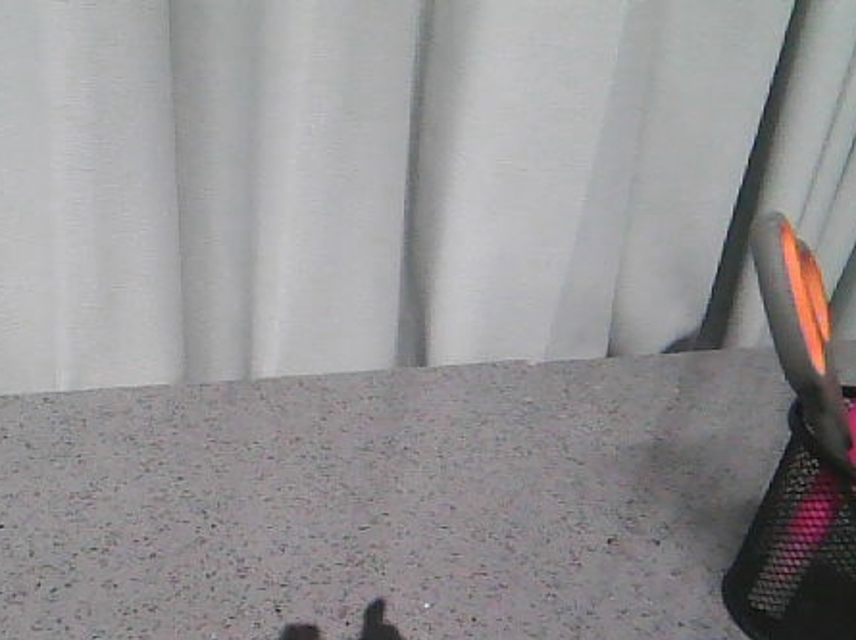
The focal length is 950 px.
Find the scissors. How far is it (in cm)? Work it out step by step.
Pixel: (789, 273)
Opposite edges: (773, 212), (834, 454)
Span in the image = √((834 - 773)² + (454 - 212)²) = 250 px
Physical span ≈ 9.7 cm
Depth = focal length × physical span / span in the image = 950 × 9.7 / 250 = 36.9 cm
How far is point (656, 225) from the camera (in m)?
0.62
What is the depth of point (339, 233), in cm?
52.8
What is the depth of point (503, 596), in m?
0.42
